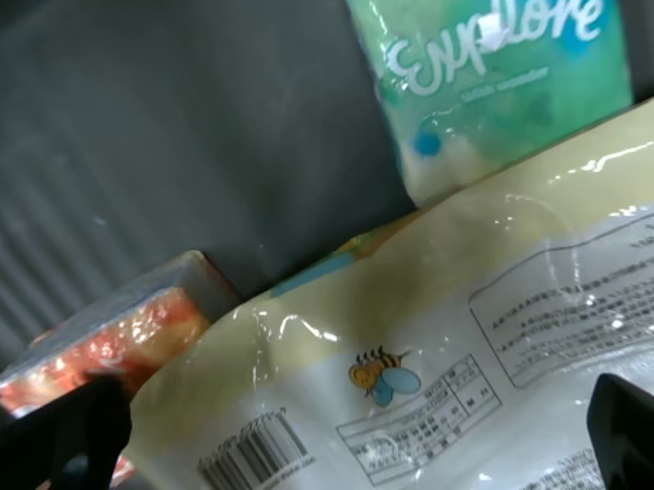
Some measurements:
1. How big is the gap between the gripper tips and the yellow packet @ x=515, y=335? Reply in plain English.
Around 5.5 centimeters, I'd say.
